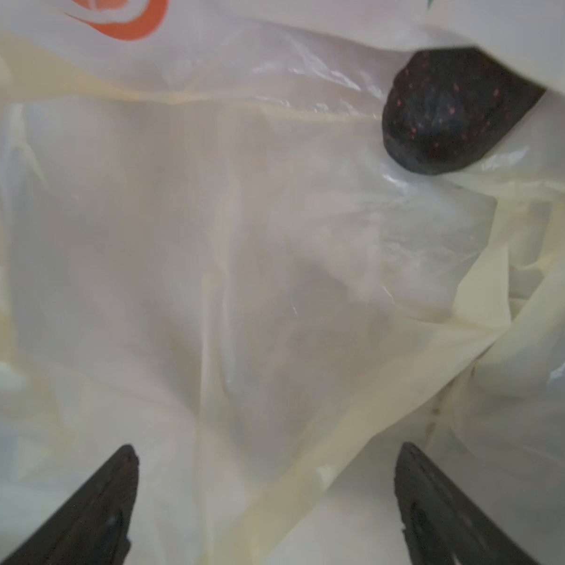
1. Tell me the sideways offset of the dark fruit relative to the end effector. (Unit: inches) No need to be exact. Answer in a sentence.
Lining my fingers up with the dark fruit takes a sideways move of 3 inches right.
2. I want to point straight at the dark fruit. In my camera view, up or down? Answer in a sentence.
Per the wrist feed, pointing the jaws at the dark fruit needs a move up.
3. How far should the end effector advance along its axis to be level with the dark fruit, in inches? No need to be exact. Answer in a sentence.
Along the tool axis, the dark fruit sits beyond the tool tip by 3 inches.
